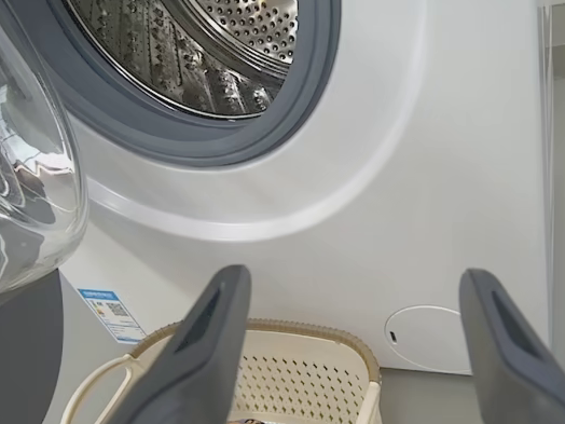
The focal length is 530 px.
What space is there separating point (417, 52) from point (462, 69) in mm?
34

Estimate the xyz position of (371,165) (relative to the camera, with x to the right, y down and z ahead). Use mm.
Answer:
(69, -36, 411)

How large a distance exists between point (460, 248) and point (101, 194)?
1.173 ft

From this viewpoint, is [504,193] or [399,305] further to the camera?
[399,305]

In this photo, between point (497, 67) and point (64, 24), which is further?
point (64, 24)

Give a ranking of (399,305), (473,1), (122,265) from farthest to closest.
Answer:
1. (122,265)
2. (399,305)
3. (473,1)

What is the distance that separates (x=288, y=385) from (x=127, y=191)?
0.851 feet

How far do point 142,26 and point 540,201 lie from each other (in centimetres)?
42.4

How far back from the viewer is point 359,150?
0.418m

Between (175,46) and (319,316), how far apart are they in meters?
0.326

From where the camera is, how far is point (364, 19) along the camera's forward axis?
1.139 feet

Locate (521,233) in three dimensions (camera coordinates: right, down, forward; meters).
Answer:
(0.177, 0.016, 0.383)

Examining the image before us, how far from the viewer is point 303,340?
528 mm

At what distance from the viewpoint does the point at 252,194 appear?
50.2 centimetres

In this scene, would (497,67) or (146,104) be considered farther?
(146,104)

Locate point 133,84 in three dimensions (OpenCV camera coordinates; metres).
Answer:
(-0.144, -0.123, 0.528)

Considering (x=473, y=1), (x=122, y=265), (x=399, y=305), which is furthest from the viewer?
(x=122, y=265)

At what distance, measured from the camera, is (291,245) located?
501 millimetres

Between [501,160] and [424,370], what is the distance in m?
0.301

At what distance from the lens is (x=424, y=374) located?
56.9 cm

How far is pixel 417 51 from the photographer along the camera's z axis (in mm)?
340

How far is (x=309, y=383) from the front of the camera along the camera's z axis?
1.801 feet

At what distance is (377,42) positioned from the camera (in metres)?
0.353
